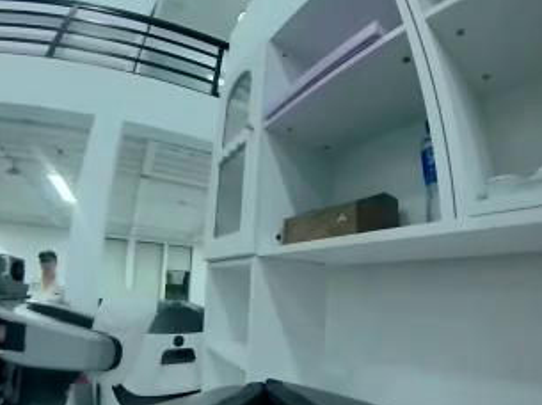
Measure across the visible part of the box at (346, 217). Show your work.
Actual size ≈ 24.8 cm
Opposite edges: (282, 228), (396, 209)
Size in pixels = √((396 − 282)² + (228 − 209)²) = 116 px
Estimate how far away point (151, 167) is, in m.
2.981
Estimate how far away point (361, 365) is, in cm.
64.2
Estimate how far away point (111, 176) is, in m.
1.843
